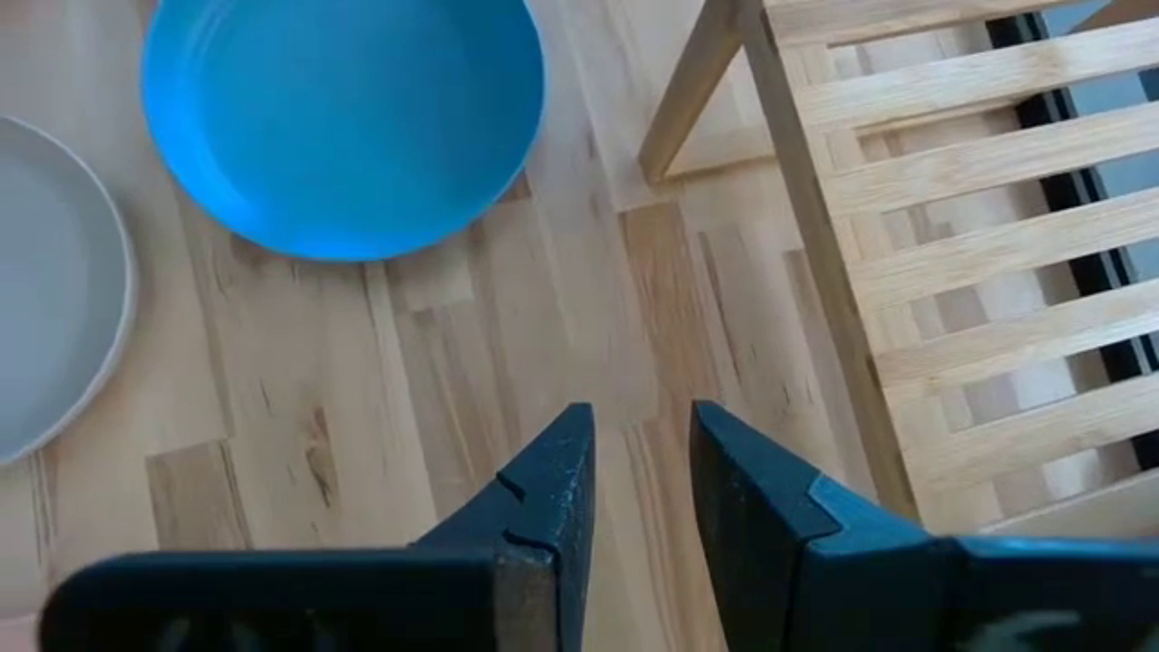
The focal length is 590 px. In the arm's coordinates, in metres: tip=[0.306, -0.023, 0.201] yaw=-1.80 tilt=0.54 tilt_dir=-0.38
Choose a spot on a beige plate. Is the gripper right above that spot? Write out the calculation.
Beige plate: at (66, 250)
Where the gripper would land: (574, 431)
Gap right in the picture ≈ -0.262 m
Gap up in the picture ≈ 0.090 m
Picture right, in the arm's axes = (cos(yaw), sin(yaw)) = (cos(-1.80), sin(-1.80)) = (-0.227, -0.974)
Picture up, in the arm's axes = (-sin(yaw), cos(yaw)) = (0.974, -0.227)
Move = gap right * picture right + gap up * picture up = -0.262 * (-0.227, -0.974) + 0.090 * (0.974, -0.227) = (0.147, 0.235) m
New position = tip + move = (0.306, -0.023) + (0.147, 0.235) = (0.453, 0.212) m
Distance to move = sqrt(0.147^2 + 0.235^2) = 0.277 m
Lined up (within 0.02 m)? 0.277 >= 0.02, so no
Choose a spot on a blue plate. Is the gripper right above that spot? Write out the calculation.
Blue plate: at (344, 111)
Where the gripper would land: (574, 431)
Gap right in the picture ≈ -0.130 m
Gap up in the picture ≈ 0.173 m
Picture right, in the arm's axes = (cos(yaw), sin(yaw)) = (cos(-1.80), sin(-1.80)) = (-0.227, -0.974)
Picture up, in the arm's axes = (-sin(yaw), cos(yaw)) = (0.974, -0.227)
Move = gap right * picture right + gap up * picture up = -0.130 * (-0.227, -0.974) + 0.173 * (0.974, -0.227) = (0.198, 0.087) m
New position = tip + move = (0.306, -0.023) + (0.198, 0.087) = (0.504, 0.064) m
Distance to move = sqrt(0.198^2 + 0.087^2) = 0.216 m
Lined up (within 0.02 m)? 0.216 >= 0.02, so no
